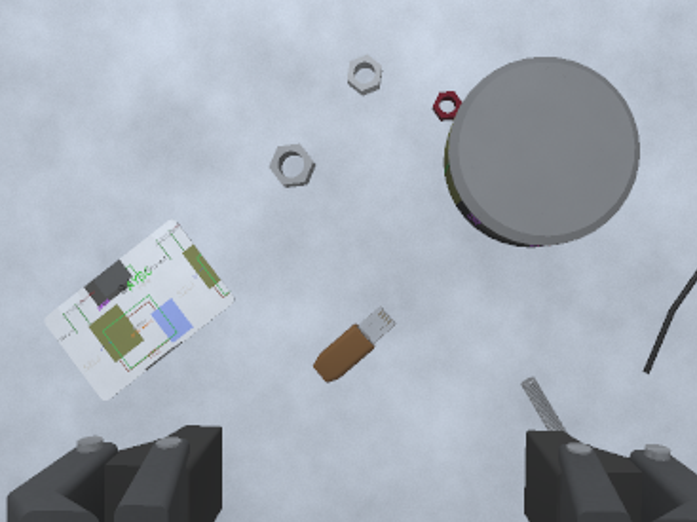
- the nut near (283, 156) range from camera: 27.8 centimeters
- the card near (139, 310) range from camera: 28.9 centimeters
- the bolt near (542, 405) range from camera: 26.2 centimeters
